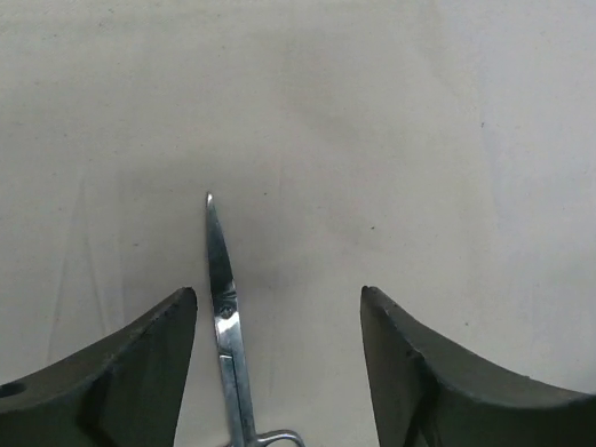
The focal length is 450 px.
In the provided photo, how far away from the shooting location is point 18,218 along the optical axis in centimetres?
14.9

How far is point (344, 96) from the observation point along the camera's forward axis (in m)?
0.183

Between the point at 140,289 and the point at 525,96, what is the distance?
0.655 feet

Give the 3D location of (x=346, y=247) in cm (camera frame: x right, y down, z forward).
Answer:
(2.1, 1.0, 19.3)

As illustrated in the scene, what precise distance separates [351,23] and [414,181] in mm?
73

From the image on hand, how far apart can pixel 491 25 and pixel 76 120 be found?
183mm

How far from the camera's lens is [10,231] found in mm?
148

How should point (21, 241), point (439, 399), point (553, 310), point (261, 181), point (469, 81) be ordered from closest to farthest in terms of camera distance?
point (439, 399)
point (21, 241)
point (261, 181)
point (469, 81)
point (553, 310)

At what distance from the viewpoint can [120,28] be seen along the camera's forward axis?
0.493ft

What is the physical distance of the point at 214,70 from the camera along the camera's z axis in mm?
163

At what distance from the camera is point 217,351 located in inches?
7.07

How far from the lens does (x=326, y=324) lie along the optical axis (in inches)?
7.72

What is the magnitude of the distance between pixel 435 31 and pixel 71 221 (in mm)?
167

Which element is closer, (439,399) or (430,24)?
(439,399)

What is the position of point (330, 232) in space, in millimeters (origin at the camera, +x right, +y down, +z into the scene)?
(14, 4, 189)

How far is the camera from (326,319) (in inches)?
7.70

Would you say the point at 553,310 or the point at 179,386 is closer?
the point at 179,386

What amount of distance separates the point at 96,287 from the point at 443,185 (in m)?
0.153

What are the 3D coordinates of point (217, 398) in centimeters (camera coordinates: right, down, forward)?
(-3.3, 7.2, 18.3)

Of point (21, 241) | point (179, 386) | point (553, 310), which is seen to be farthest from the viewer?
point (553, 310)

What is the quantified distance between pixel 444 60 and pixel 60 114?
0.158m

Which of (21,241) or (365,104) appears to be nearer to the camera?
(21,241)

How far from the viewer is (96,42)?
0.148m
